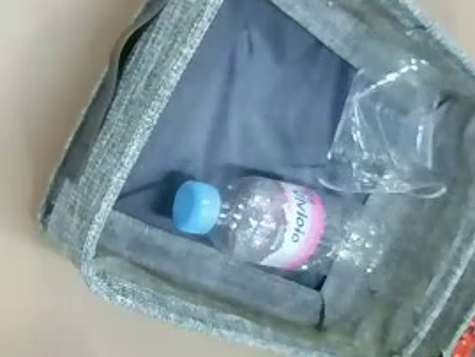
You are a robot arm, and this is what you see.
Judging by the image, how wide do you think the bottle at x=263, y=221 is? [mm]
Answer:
Around 59 millimeters
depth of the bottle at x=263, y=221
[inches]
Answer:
Around 16.7 inches
